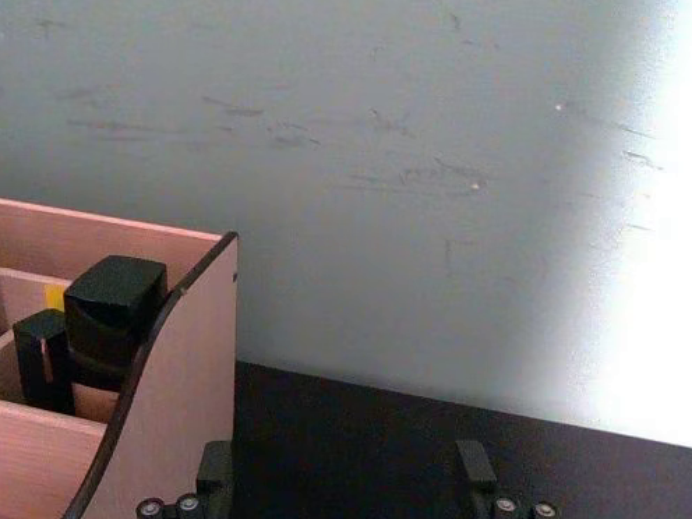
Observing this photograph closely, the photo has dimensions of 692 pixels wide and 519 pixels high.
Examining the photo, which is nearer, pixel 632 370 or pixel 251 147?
pixel 251 147

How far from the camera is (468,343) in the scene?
0.392 meters

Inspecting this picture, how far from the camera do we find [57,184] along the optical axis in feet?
1.270

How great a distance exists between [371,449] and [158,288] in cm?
18.9

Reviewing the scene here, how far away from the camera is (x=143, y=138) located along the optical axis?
1.195 feet

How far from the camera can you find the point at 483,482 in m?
0.143

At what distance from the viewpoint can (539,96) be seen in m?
0.322

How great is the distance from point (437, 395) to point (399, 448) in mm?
80

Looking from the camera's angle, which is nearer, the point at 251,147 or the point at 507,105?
the point at 507,105

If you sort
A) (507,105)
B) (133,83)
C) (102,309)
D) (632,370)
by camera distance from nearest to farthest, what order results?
(102,309) < (507,105) < (133,83) < (632,370)

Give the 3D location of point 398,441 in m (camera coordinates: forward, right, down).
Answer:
(0.350, 0.034, 0.117)

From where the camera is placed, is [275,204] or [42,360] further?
[275,204]

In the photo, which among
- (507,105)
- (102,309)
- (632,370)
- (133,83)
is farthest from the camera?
(632,370)

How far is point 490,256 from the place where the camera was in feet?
1.191

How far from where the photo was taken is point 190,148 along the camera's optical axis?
1.189ft

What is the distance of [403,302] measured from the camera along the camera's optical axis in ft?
1.266

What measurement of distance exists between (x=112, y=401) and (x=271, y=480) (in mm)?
133

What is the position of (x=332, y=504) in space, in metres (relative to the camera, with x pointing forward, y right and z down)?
(0.298, -0.007, 0.136)

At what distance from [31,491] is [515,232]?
0.972 ft

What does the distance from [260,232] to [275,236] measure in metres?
0.011

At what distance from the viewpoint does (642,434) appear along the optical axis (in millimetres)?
403

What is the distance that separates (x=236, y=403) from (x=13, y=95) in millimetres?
259

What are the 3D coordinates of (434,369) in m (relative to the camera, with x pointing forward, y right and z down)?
(0.404, 0.065, 0.081)
